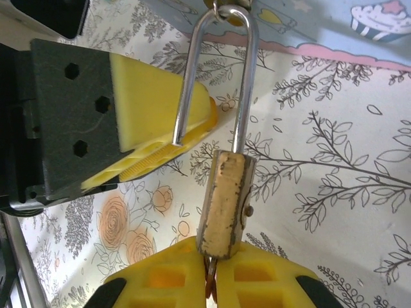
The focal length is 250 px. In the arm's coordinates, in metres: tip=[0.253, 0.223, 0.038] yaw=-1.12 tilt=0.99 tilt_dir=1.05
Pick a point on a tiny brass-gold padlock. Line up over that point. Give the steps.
Tiny brass-gold padlock: pixel (225, 205)
Where the gripper would land: (247, 246)
Offset right in the image ≈ 0.023 m (measured parallel to the ground, though from here the point appears left of the landing spot)
Offset up in the image ≈ 0.012 m
Image right, in the arm's axes = (cos(yaw), sin(yaw)) = (cos(-1.12), sin(-1.12)) = (0.436, -0.900)
Image up, in the arm's axes = (-sin(yaw), cos(yaw)) = (0.900, 0.436)
Move = offset right × image right + offset up × image up = 0.023 × (0.436, -0.900) + 0.012 × (0.900, 0.436) = (0.021, -0.015) m
New position = tip + move = (0.253, 0.223) + (0.021, -0.015) = (0.274, 0.208) m
Length of the move = √(0.021² + (-0.015)²) = 0.026 m
Lined up already (within 0.02 m)? 0.026 ≥ 0.02, so no
